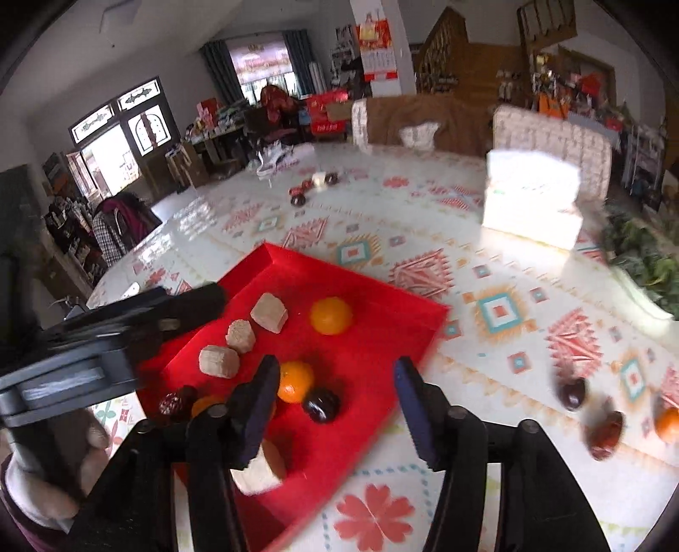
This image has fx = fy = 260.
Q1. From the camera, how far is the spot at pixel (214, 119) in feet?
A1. By my estimate, the spot at pixel (214, 119) is 10 ft from the camera.

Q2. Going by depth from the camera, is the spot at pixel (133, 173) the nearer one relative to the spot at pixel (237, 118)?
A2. No.

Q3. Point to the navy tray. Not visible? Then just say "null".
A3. null

